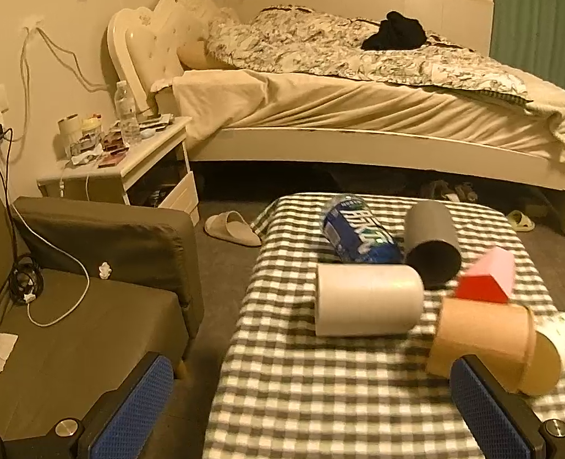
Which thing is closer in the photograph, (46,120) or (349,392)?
(349,392)

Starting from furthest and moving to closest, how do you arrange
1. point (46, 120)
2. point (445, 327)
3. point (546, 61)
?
point (546, 61), point (46, 120), point (445, 327)

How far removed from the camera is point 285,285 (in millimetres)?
394

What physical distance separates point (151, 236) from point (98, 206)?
0.664 feet

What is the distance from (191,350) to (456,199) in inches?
46.50

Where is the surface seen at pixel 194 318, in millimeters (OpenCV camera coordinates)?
(-217, 212, 785)

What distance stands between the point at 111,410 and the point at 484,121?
139.9 cm

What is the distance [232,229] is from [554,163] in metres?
1.39

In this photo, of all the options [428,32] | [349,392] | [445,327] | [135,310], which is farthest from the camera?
[428,32]

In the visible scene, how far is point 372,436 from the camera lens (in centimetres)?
23.9

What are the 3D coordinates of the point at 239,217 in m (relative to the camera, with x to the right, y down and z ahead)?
(-0.178, -0.049, 1.377)

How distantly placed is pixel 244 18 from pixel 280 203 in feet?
8.19

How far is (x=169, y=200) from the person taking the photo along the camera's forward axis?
3.912ft

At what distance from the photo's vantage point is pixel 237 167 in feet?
5.80

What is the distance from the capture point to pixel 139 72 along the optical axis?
123.9 cm

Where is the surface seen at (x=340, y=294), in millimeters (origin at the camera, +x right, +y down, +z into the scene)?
(52, 58, 296)

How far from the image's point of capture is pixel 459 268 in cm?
35.7

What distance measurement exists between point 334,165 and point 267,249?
1.32 metres

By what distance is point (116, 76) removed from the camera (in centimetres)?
124.2

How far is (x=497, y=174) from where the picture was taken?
3.875 feet

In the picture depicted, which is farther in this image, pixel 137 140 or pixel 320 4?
pixel 320 4

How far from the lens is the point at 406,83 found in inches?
44.63
